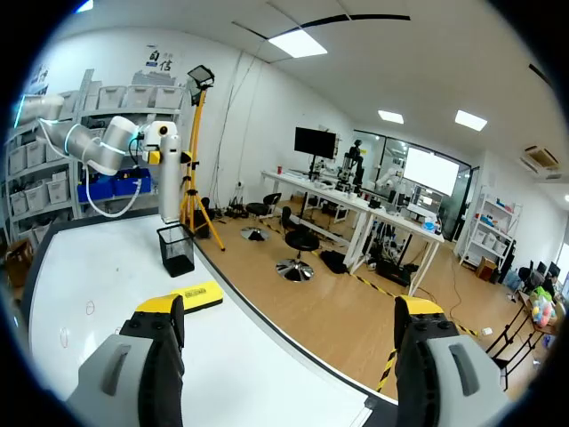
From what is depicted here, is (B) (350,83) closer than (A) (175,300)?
No

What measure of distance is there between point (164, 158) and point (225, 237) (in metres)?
1.939

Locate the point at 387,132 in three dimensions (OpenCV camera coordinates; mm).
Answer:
(2952, -2551, 4681)

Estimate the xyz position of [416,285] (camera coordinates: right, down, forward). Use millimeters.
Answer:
(1216, 644, 1406)

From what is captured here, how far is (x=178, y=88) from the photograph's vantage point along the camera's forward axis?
125.8cm

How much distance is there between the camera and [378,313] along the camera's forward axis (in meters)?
1.349

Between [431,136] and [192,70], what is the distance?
5.388m

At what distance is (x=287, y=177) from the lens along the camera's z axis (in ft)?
7.786

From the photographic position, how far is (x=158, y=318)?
0.201ft

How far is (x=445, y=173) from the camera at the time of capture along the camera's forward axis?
1.388m

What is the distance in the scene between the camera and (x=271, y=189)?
11.763ft

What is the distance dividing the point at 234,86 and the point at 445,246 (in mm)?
5535

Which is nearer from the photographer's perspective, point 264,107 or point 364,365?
point 364,365

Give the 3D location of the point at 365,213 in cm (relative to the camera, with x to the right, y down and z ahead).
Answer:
(74.4, -3.7, 171.5)

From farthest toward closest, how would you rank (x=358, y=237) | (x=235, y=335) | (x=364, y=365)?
(x=358, y=237), (x=364, y=365), (x=235, y=335)

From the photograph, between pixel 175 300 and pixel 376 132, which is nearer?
pixel 175 300

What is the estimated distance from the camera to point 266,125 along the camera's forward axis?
2.958 m

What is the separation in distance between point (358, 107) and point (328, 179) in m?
2.608

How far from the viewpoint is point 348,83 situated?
9.014ft

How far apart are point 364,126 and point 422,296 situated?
517.1 centimetres

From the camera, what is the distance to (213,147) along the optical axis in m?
2.409

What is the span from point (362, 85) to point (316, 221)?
2.746 metres

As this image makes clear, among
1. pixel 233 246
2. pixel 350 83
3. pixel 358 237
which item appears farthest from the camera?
pixel 350 83
